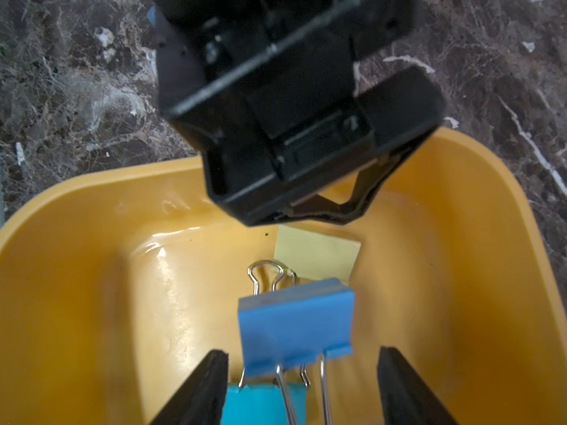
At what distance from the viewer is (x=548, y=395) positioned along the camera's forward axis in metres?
0.110

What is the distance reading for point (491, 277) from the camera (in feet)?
0.445

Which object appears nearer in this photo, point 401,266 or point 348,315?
point 348,315

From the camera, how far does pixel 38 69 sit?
0.205 meters

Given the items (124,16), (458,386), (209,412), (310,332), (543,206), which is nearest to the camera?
(209,412)

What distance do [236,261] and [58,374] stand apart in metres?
0.103

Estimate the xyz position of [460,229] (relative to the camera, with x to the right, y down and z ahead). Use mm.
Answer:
(107, 9, 152)

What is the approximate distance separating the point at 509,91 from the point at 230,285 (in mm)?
259

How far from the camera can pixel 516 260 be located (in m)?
0.121

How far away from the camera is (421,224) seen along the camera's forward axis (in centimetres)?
17.7

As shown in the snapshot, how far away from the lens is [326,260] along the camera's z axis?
0.162 metres

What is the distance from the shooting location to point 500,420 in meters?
0.127

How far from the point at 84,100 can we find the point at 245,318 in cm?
19.3

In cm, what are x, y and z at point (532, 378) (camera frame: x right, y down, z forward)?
(11.9, 7.4, 11.7)

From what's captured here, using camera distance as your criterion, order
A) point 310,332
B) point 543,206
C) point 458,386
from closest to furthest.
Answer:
point 310,332 < point 458,386 < point 543,206

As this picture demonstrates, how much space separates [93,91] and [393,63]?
8.98 inches

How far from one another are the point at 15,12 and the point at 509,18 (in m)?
0.396

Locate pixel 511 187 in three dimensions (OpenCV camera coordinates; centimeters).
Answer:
(10.9, -1.1, 11.8)

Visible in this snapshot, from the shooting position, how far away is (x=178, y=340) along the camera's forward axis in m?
0.168

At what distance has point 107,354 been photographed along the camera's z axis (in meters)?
0.164

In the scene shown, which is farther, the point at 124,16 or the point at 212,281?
the point at 124,16

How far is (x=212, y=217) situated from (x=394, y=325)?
0.137 meters
